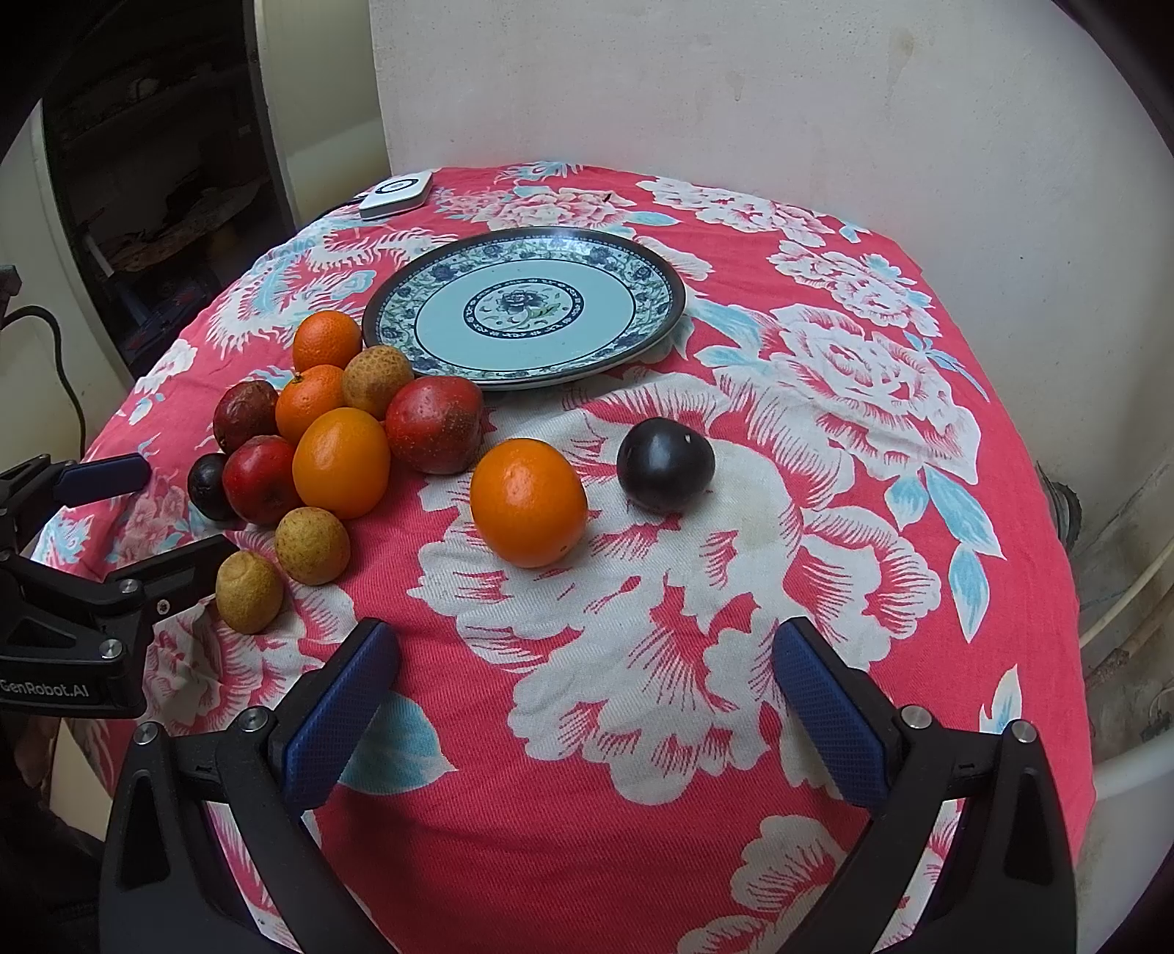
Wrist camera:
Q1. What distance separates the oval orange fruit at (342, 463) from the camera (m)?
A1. 0.117 m or so.

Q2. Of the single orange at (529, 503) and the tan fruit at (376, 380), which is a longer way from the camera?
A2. The tan fruit is farther.

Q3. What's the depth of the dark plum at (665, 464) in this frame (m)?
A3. Close to 0.122 m.

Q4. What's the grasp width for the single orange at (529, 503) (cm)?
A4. 2.9 cm wide.

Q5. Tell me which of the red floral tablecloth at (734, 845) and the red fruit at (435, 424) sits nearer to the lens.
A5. Pretty sure it's the red floral tablecloth.

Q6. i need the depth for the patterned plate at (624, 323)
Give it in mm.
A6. It's 187 mm away.

